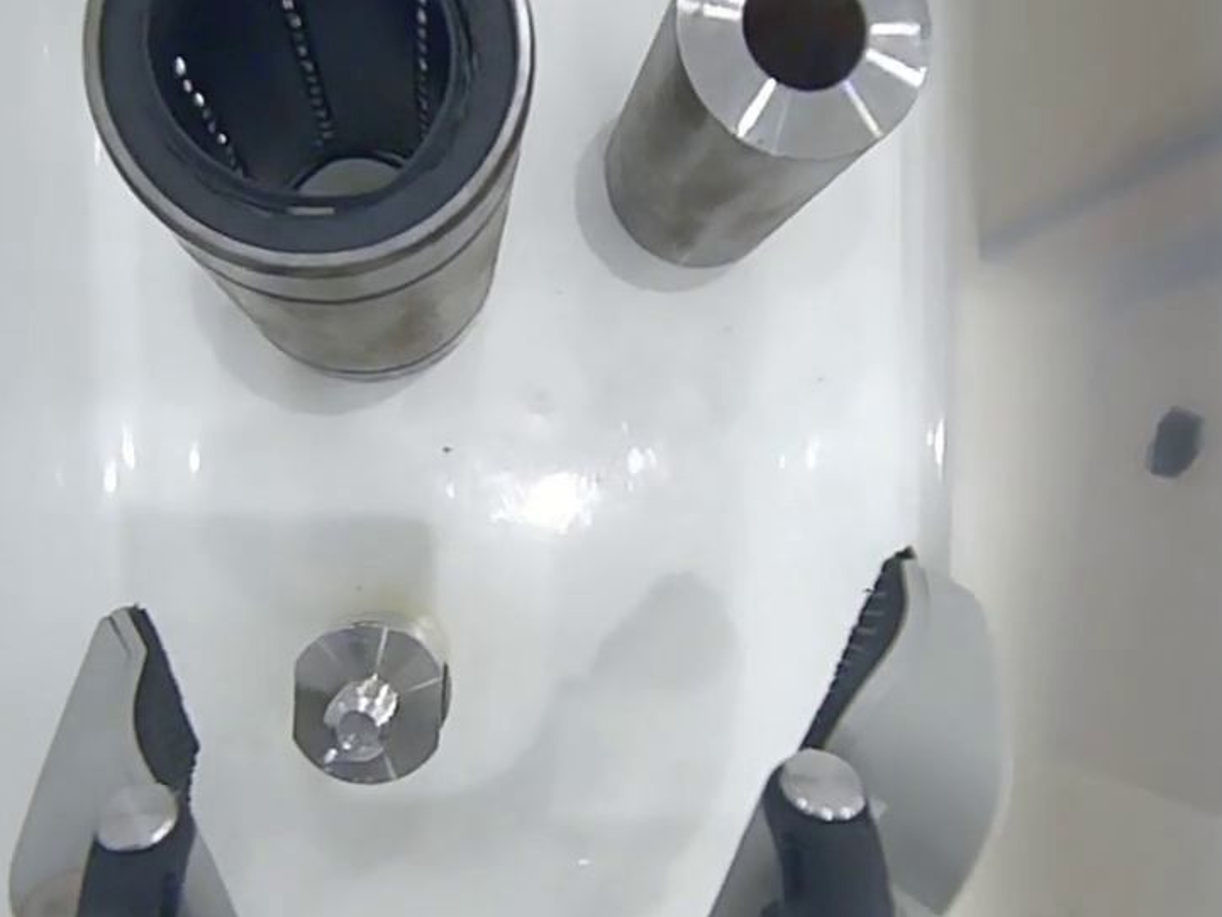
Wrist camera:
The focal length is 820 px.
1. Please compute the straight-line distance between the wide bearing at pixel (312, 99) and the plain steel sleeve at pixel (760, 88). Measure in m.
Close to 0.071 meters.
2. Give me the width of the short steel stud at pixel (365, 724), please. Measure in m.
0.024 meters or so.
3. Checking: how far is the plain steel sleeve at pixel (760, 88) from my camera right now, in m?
Around 0.112 meters.
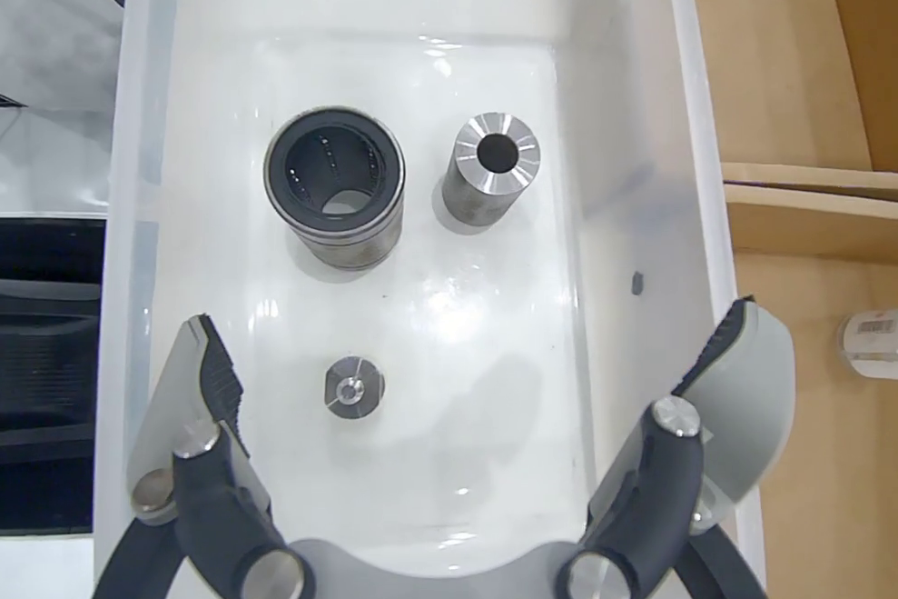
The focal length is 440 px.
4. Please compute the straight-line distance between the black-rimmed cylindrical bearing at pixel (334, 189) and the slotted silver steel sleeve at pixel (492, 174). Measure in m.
Close to 0.084 meters.
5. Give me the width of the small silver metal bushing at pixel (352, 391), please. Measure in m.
0.025 meters or so.
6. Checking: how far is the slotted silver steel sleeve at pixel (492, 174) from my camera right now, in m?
Around 0.188 meters.
